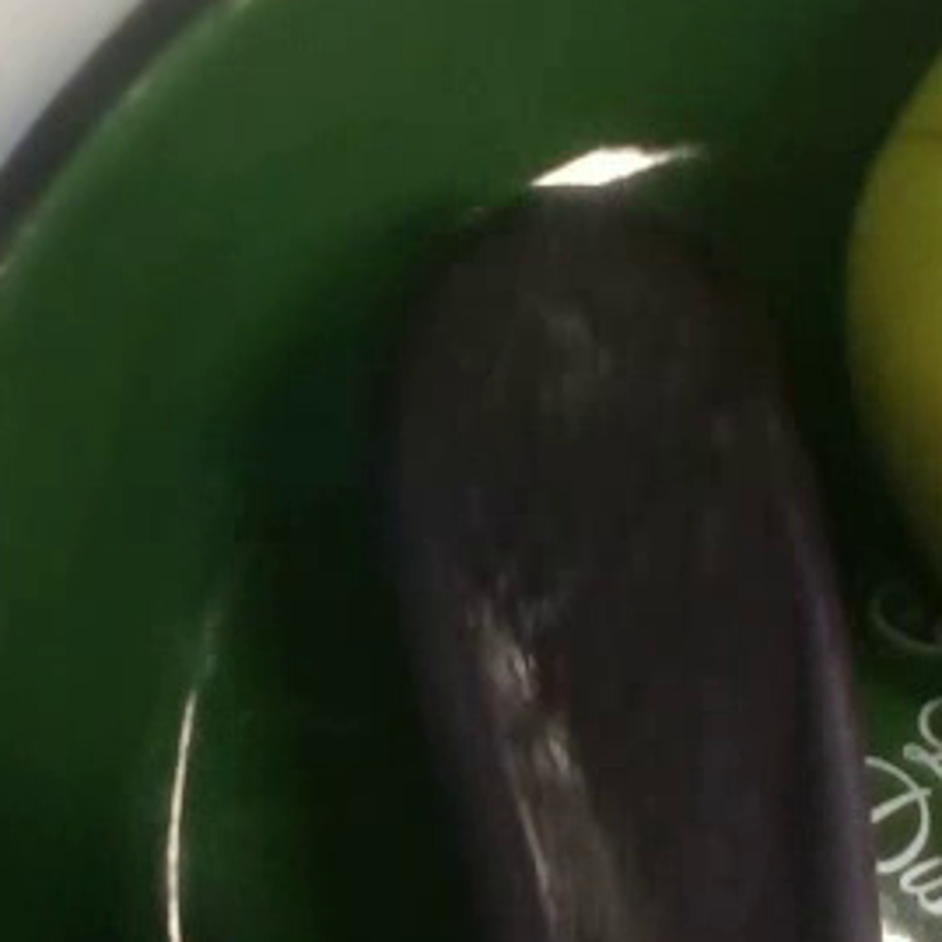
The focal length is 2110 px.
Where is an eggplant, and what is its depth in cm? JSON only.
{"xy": [646, 803], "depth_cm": 15.5}
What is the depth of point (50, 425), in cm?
19.4
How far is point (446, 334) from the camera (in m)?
0.161
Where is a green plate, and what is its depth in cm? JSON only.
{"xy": [47, 803], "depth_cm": 20.1}
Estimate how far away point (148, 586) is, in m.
0.203
